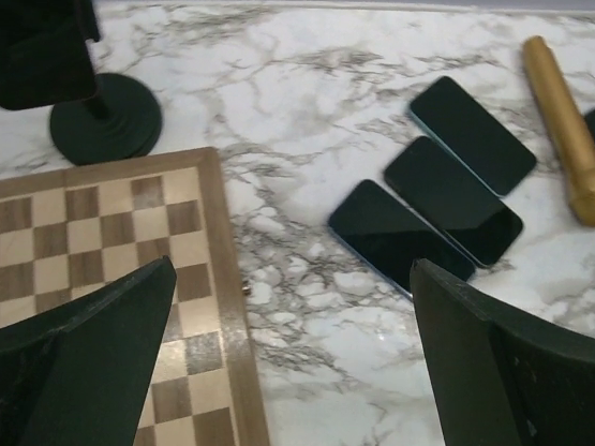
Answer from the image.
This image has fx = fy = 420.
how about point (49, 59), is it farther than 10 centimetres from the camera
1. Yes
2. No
1.
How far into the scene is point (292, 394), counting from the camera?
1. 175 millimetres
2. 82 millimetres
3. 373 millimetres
3.
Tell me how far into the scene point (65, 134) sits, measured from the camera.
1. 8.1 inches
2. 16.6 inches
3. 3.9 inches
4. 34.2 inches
2.
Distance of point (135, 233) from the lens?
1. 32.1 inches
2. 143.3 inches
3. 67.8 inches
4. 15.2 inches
4.
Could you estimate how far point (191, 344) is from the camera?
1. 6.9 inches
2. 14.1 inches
2.
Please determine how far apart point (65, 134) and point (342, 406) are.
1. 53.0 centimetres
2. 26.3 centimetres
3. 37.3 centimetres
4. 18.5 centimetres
3.
